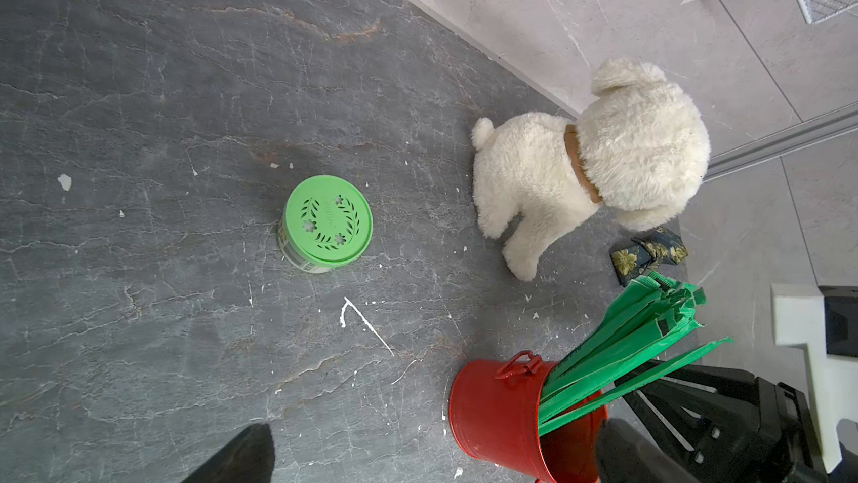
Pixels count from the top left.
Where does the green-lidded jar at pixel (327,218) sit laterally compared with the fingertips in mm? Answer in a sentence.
The side-to-side move that centers the gripper on the green-lidded jar at pixel (327,218) is 83 mm left.
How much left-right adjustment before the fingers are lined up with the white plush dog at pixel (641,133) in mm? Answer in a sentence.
Measured sideways from the fingers, the position of the white plush dog at pixel (641,133) is 181 mm right.
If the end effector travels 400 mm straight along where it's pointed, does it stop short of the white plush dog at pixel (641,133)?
no
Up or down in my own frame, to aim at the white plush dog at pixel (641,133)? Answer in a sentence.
Pointing the TCP at the white plush dog at pixel (641,133) means moving it in the image up.
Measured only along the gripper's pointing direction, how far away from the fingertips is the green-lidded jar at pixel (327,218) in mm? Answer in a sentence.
Moving straight along its axis, the tool tip reaches the level of the green-lidded jar at pixel (327,218) after 182 mm.
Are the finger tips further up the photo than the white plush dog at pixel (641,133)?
No.
